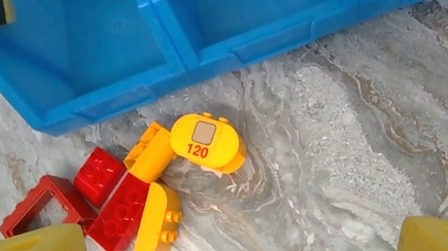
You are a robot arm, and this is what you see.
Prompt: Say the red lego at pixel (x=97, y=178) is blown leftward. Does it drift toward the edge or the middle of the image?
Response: the edge

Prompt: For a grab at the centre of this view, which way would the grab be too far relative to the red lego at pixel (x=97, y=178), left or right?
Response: right

